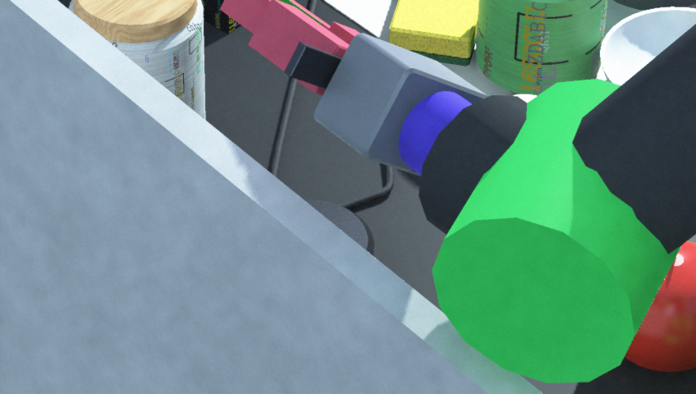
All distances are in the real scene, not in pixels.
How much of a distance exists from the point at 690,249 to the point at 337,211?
0.761ft

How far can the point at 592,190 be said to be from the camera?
127.8cm

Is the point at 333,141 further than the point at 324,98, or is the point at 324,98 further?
the point at 333,141

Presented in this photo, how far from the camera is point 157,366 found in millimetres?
1609

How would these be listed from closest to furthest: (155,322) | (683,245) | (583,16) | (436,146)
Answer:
1. (436,146)
2. (155,322)
3. (683,245)
4. (583,16)

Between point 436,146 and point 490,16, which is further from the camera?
point 490,16

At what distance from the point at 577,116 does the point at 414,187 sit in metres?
0.580

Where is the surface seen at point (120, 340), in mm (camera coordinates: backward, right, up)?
(-1632, -131, -82)

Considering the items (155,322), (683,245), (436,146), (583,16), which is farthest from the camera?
(583,16)

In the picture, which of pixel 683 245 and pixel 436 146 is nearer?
pixel 436 146

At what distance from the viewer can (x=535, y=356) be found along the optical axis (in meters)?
1.313

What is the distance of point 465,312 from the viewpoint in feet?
4.310

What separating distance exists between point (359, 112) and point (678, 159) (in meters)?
0.187

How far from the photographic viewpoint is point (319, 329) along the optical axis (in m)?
1.439

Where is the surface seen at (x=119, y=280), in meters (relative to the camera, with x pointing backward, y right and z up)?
(-1.598, -0.129, -0.047)

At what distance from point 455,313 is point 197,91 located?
1.923ft

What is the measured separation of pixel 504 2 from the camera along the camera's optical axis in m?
1.909

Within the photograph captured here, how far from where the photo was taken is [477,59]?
1.975 metres

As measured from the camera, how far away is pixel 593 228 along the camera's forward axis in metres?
1.265

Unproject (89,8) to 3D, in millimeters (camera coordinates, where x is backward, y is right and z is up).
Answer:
(-1819, -166, 121)

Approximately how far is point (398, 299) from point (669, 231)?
0.511 feet

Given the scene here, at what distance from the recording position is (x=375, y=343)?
140.0 centimetres

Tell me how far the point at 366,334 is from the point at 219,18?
638 mm
